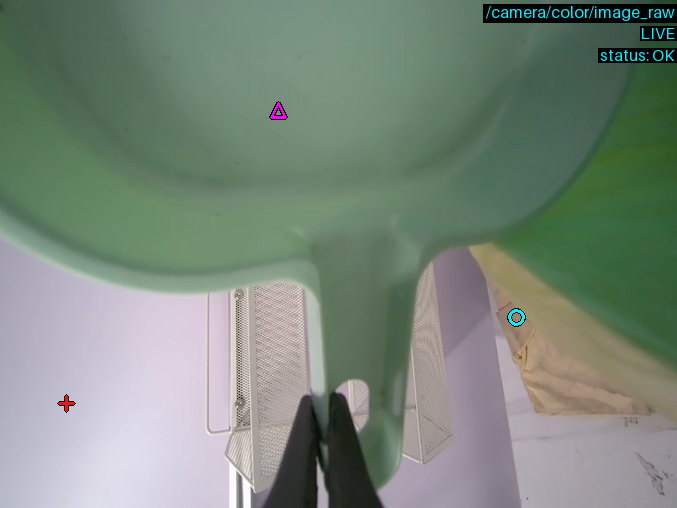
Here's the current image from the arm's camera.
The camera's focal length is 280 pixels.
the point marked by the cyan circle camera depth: 0.403 metres
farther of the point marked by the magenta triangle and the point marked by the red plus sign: The point marked by the red plus sign
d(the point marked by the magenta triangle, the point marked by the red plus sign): 0.559 metres
